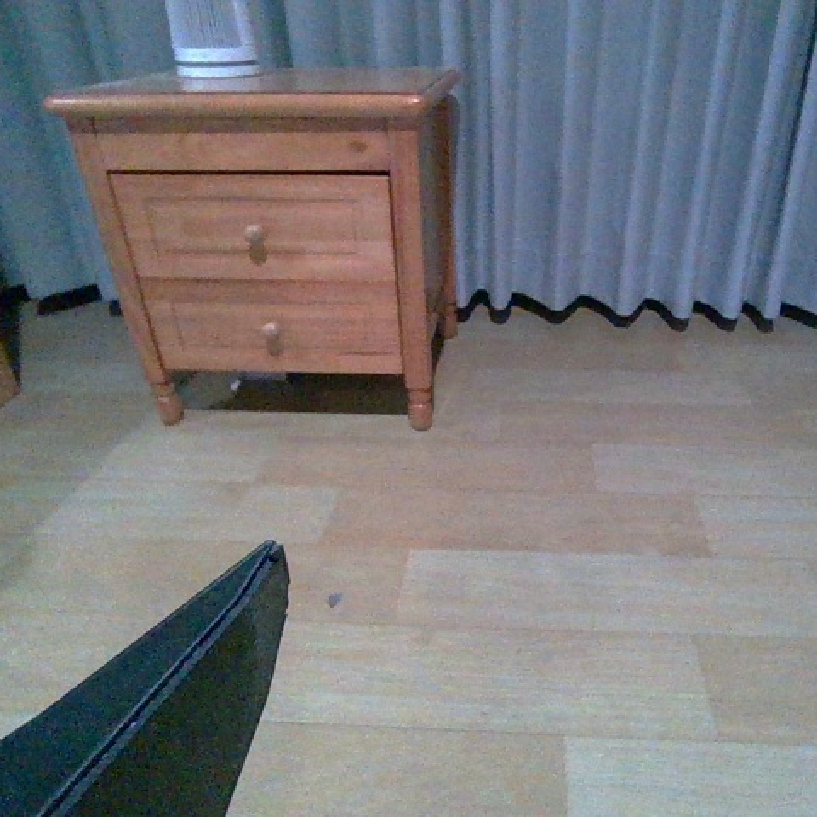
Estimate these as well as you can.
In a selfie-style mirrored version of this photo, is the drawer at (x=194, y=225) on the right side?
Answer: yes
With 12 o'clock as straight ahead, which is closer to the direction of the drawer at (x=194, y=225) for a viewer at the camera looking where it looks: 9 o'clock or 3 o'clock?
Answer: 9 o'clock
